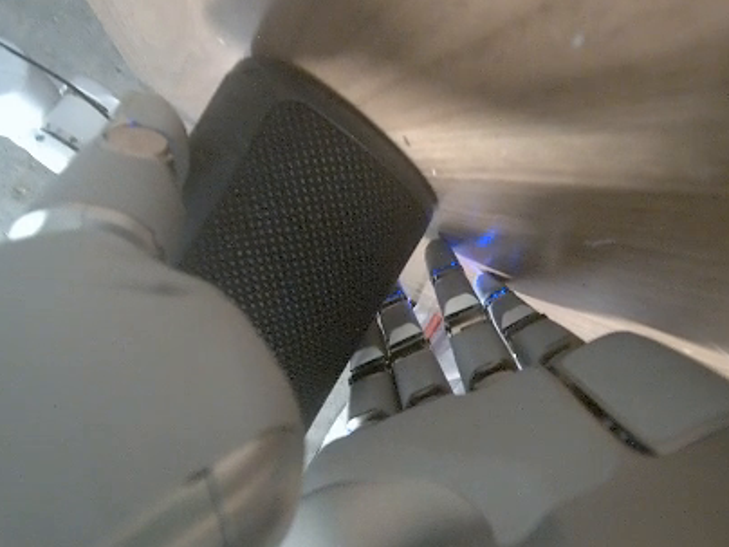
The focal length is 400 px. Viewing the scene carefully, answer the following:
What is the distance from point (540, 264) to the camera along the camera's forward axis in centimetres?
13.1

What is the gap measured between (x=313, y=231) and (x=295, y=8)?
4.9 cm

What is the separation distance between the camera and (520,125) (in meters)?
0.072

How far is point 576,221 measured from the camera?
8.8 cm

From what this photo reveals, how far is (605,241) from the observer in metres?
0.087

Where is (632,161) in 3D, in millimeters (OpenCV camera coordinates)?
(42, -16, 59)

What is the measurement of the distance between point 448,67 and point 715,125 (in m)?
0.043

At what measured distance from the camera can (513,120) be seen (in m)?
0.072

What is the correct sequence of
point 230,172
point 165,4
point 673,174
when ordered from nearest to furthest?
point 673,174 → point 230,172 → point 165,4

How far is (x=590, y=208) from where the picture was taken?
0.079 m

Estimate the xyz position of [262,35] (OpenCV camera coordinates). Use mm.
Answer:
(-27, -61, 122)

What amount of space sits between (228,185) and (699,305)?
117 millimetres

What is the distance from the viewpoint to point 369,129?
0.118 m

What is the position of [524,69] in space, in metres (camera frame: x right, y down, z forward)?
(0.024, -0.028, 0.059)

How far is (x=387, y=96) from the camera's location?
0.329 feet

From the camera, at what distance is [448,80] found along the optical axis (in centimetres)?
7.6

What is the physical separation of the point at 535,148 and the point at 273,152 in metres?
0.067

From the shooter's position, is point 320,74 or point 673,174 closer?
point 673,174

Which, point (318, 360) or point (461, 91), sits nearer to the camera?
point (461, 91)

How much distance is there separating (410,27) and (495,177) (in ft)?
0.133

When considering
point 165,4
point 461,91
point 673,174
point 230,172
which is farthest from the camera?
point 165,4

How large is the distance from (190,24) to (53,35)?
995 millimetres
